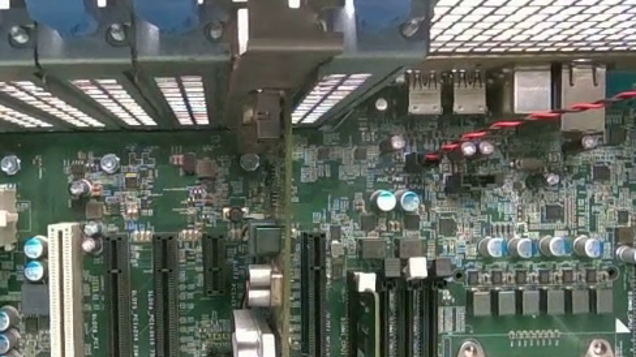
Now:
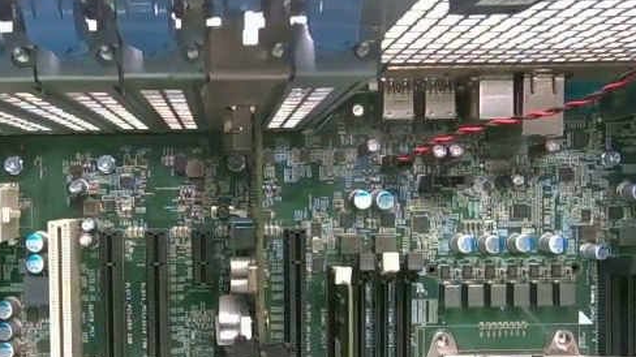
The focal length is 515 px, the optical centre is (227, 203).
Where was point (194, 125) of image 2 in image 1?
[206, 121]
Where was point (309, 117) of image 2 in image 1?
[333, 111]
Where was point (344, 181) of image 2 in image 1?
[366, 181]
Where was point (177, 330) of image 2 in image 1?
[187, 341]
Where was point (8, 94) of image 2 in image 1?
[4, 82]
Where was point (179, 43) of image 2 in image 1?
[201, 20]
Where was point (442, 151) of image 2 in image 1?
[471, 149]
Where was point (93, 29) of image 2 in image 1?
[102, 4]
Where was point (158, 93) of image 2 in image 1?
[173, 80]
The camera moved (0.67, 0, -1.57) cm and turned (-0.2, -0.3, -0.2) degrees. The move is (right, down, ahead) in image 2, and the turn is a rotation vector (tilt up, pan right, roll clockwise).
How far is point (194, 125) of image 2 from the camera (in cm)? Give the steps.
Match in image 1: (206, 121)
Lens distortion: small
With the camera's turn undone = (206, 121) rotated by (0.2, 0.3, 0.2) degrees = (209, 119)
Shift in x = 209 - 194 = 15 px
Pixels from centre = 209 - 227 = -18 px
Depth = (focal length * move right - pixels from centre * move ahead) / shift = (515 * 0.67 - (-18) * (-1.57)) / 15 = (345.05 - 28.26) / 15 = 316.79 / 15 = 21.1 cm
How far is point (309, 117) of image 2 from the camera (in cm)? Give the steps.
Match in image 1: (333, 111)
Lens distortion: small
With the camera's turn undone = (333, 111) rotated by (0.2, 0.3, 0.2) degrees = (336, 109)
Shift in x = 336 - 309 = 27 px
Pixels from centre = 336 - 227 = 109 px
Depth = (focal length * move right - pixels from centre * move ahead) / shift = (515 * 0.67 - 109 * (-1.57)) / 27 = (345.05 - (-171.13)) / 27 = 516.18 / 27 = 19.1 cm
